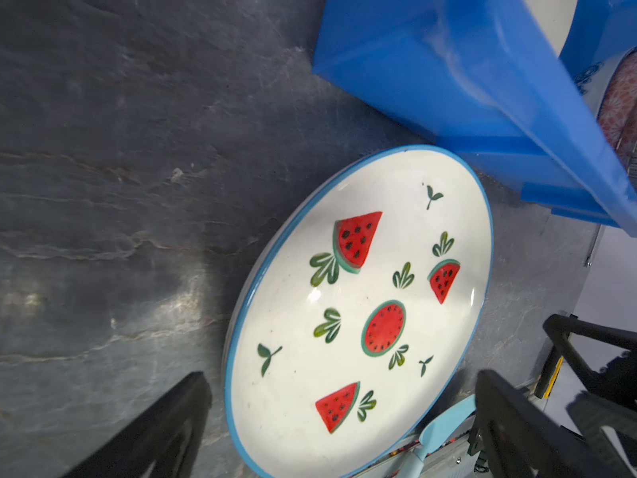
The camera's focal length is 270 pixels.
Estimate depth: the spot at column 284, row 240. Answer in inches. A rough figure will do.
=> 4 in.
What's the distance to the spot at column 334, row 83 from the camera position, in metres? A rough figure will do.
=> Roughly 0.14 m.
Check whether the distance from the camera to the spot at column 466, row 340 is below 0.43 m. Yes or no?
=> Yes
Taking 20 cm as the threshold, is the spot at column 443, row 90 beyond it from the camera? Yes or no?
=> No
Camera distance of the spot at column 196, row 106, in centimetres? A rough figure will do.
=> I'd estimate 12 cm.
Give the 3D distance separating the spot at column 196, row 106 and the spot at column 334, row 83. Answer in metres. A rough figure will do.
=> Just about 0.07 m.
